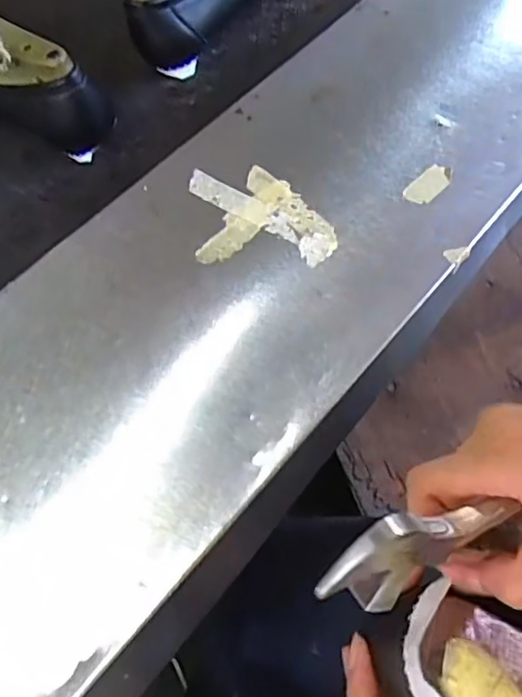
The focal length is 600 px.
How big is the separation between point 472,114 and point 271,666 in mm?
423

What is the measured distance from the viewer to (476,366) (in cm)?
95.3

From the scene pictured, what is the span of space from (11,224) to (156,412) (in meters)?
0.232

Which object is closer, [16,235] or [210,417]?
[210,417]

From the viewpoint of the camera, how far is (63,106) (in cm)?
46.3

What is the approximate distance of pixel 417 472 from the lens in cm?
29.7

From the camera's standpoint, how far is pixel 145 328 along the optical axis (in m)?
0.384

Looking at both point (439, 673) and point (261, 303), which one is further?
point (261, 303)

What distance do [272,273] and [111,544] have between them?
0.180m

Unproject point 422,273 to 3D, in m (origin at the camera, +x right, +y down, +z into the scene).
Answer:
(0.104, -0.048, 0.374)

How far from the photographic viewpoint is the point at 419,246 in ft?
1.261

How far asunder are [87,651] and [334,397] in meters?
0.174

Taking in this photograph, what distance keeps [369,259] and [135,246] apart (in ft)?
0.519

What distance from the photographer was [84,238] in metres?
0.420

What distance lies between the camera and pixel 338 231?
1.291 ft

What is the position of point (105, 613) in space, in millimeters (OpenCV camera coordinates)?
(-76, 130, 319)

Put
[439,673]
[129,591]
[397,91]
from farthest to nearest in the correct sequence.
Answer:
[397,91] → [129,591] → [439,673]

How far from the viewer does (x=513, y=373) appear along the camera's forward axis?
931 mm

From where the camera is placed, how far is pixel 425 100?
43.7 centimetres

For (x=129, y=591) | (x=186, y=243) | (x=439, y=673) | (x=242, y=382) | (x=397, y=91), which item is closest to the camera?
(x=439, y=673)

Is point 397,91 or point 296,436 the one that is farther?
point 397,91

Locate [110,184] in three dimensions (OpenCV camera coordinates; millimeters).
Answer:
(-122, -134, 490)

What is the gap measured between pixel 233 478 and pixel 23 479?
0.120 metres
